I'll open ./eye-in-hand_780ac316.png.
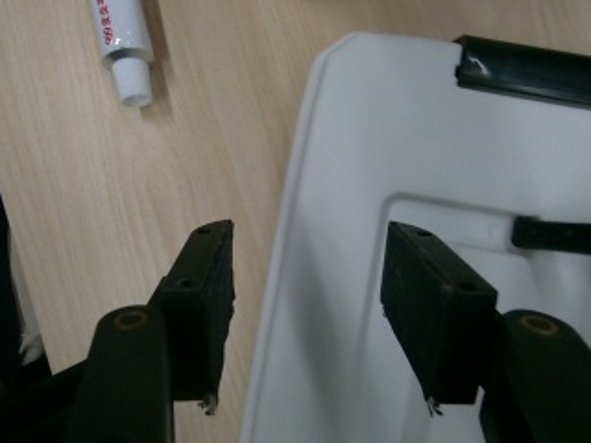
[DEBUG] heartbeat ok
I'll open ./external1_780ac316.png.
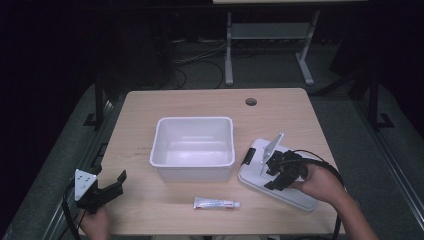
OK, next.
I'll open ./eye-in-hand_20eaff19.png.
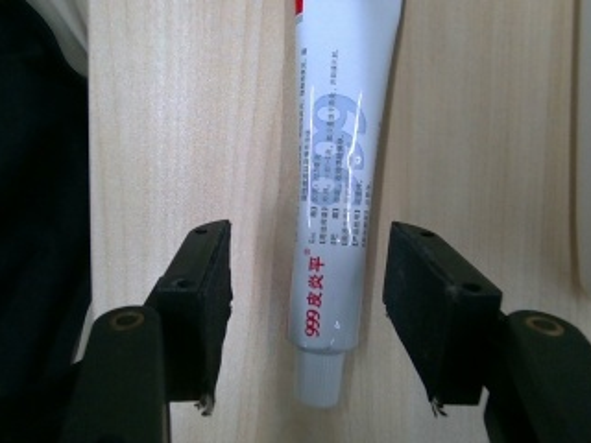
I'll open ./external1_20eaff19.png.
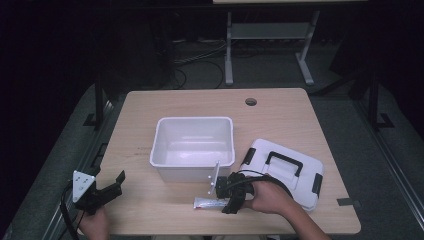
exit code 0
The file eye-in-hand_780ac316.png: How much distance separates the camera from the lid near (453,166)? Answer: The camera depth at the lid near (453,166) is 159 millimetres.
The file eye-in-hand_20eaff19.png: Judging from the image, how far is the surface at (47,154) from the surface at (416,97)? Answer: The actual distance between the surface at (47,154) and the surface at (416,97) is close to 168 millimetres.
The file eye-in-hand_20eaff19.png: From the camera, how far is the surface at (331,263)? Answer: The picture puts the surface at (331,263) at a depth of 113 millimetres.
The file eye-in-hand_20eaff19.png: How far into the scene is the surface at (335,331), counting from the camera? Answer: Seen from the camera, the surface at (335,331) lies at a depth of 114 millimetres.
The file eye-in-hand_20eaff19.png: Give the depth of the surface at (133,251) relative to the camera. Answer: Along the camera's viewing axis, the surface at (133,251) is 133 millimetres out.
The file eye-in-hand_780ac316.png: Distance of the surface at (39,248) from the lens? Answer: The surface at (39,248) appears at a camera distance of 175 millimetres.
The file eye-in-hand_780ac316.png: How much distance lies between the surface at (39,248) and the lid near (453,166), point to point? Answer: distance from the surface at (39,248) to the lid near (453,166) is roughly 182 millimetres
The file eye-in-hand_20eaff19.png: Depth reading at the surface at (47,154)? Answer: The picture puts the surface at (47,154) at a depth of 185 millimetres.
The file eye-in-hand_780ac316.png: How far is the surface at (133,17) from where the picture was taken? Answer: Measured from the camera, the surface at (133,17) is 162 millimetres away.
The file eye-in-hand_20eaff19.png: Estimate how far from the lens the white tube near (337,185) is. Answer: The z-distance from the camera to the white tube near (337,185) is 114 millimetres.
